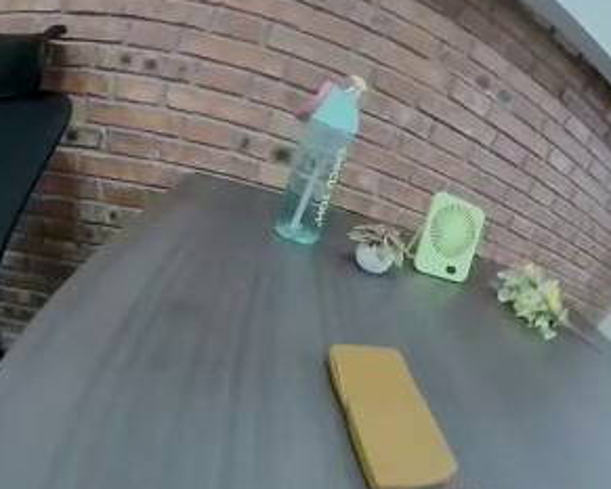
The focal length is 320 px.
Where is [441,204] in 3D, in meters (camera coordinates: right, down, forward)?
(0.261, -0.090, 0.605)

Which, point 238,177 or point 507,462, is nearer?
point 507,462

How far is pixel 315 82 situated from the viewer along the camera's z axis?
751mm

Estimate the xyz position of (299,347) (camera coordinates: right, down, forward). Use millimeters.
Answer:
(-10, 101, 314)

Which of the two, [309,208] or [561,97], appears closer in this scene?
[309,208]

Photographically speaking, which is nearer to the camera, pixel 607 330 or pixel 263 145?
pixel 263 145

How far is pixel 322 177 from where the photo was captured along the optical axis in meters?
0.530

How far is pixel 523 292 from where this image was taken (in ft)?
1.812

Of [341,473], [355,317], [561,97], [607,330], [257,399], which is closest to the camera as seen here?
[341,473]

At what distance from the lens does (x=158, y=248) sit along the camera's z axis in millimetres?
435

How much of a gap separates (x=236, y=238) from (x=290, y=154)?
35.6cm

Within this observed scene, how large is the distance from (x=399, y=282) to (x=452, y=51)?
0.602 m

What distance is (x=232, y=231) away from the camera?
543 millimetres

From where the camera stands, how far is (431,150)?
31.52 inches

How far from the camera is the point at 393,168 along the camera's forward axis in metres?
0.819

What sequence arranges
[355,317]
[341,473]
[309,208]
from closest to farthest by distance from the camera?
[341,473] < [355,317] < [309,208]

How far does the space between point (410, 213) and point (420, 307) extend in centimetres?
44.9

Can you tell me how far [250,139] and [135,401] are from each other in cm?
67.7

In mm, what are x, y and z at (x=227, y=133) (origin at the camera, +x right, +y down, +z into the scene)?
(-184, -257, 791)

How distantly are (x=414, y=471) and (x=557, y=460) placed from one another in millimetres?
196

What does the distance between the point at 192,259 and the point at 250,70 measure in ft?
1.670

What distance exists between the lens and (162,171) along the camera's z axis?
2.682 ft

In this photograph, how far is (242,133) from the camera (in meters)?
0.792
